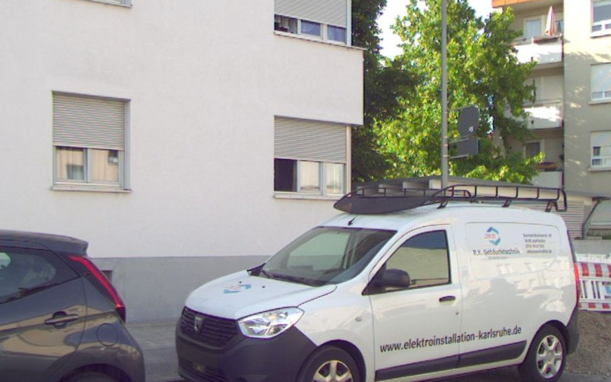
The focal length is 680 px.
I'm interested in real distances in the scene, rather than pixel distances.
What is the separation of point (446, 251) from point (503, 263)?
737 millimetres

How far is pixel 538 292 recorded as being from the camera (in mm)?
6995

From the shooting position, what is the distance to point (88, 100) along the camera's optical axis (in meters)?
10.0

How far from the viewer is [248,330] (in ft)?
17.2

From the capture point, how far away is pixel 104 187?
10020 millimetres

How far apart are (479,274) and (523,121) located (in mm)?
26715

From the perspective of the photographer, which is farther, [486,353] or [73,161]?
[73,161]

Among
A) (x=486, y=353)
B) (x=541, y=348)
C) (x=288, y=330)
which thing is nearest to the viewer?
(x=288, y=330)

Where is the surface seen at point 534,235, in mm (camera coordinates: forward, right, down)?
(7181, 2332, 449)

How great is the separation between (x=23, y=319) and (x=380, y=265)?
2.98 metres

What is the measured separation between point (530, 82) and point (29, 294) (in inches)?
1051

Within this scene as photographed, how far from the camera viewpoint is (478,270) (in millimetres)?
6514

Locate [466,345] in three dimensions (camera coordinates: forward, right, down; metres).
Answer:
(6.29, 1.46, 1.36)

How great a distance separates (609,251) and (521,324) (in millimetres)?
8016

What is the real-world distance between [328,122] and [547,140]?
2250cm

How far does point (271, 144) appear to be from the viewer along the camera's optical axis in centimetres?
1199

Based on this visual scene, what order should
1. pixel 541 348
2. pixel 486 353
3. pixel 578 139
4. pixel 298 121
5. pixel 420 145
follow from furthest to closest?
pixel 578 139 → pixel 420 145 → pixel 298 121 → pixel 541 348 → pixel 486 353

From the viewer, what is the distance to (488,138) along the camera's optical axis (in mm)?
32258

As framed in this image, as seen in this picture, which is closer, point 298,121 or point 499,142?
point 298,121

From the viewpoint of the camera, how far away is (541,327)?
7.13 metres

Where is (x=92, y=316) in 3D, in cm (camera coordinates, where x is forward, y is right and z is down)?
(423, -138, 78)

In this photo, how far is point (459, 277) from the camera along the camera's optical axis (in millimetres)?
6377

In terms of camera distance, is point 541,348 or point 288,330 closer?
point 288,330
